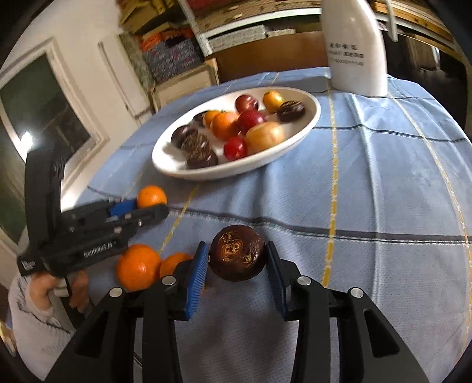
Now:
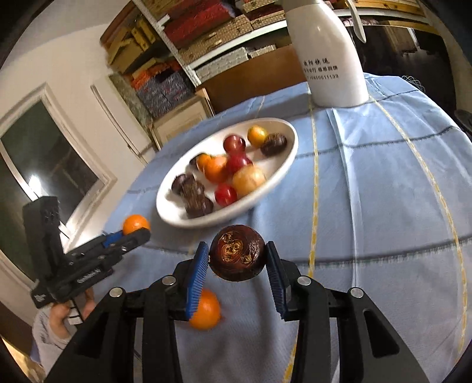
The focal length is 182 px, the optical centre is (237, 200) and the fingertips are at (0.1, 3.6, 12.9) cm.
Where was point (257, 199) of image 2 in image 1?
[270, 159]
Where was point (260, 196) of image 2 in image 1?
[274, 157]
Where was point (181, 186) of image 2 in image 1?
[183, 137]
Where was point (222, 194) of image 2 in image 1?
[232, 146]
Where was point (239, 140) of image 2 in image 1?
[253, 101]
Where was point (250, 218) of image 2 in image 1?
[262, 176]
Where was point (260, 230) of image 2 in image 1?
[272, 190]
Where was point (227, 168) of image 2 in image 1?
[239, 124]
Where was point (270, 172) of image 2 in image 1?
[286, 135]
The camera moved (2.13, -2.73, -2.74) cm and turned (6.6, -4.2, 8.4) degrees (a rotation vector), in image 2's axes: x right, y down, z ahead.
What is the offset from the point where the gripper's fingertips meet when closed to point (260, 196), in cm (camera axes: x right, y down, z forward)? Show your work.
Match in image 1: (274, 157)
Lens distortion: too large to triangulate
Depth by eye ≈ 19.6 cm
Right of the camera = (x − centre x) × depth / focal length = (260 − 237) × 19.6 / 182 = 2.5 cm
Down from the camera = (y − centre y) × depth / focal length = (196 − 200) × 19.6 / 182 = -0.4 cm
From the fingertips = (right, down, depth) − fingertips = (2.5, -0.4, 19.6) − (0.1, 3.6, 12.9) = (2.4, -4.0, 6.7) cm
Would closing now pinch that exact spot? no
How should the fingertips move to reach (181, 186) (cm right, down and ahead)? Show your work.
Match in image 1: (183, 137)
Lens distortion: too large to triangulate
Depth by eye ≈ 28.6 cm
Right of the camera ≈ -9.1 cm
Down from the camera ≈ -2.4 cm
From the fingertips = (right, down, depth) − fingertips = (-9.1, -2.4, 28.6) − (0.1, 3.6, 12.9) = (-9.2, -6.0, 15.7) cm
Would closing now pinch that exact spot? no
